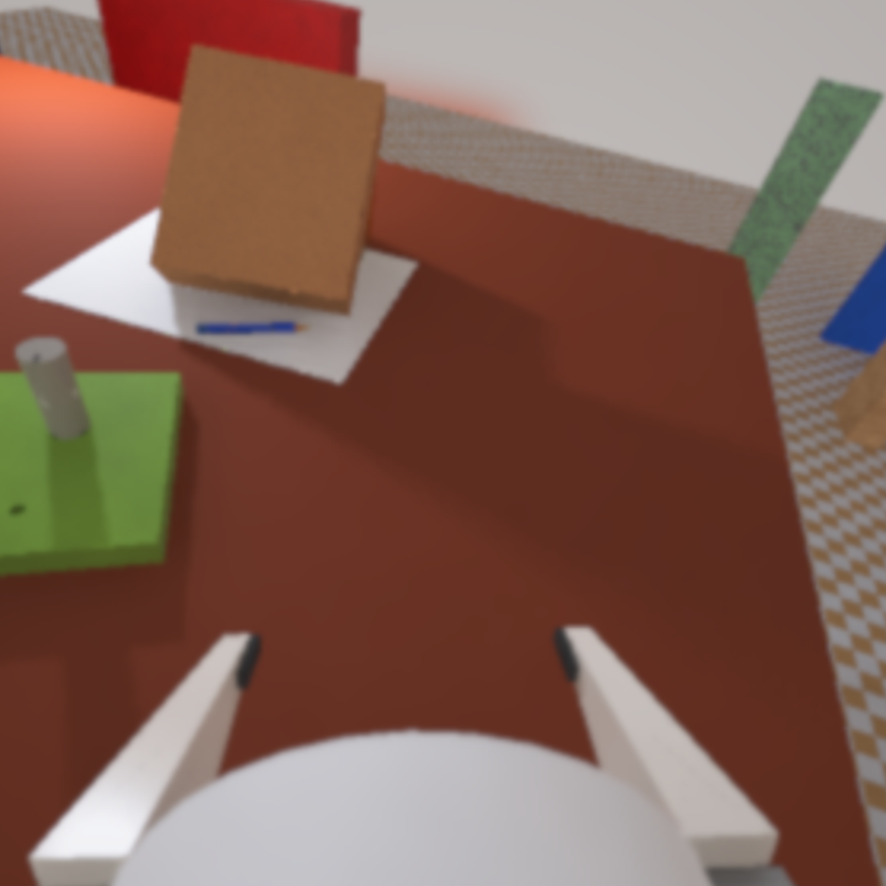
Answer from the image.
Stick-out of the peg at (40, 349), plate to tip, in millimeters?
Approximately 54 mm
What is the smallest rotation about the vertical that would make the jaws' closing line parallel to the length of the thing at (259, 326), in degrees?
Approximately 12 degrees
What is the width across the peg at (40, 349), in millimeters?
Approximately 23 mm
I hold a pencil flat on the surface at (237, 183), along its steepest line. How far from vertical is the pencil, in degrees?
Approximately 48 degrees
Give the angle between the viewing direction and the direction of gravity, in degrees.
Approximately 48 degrees
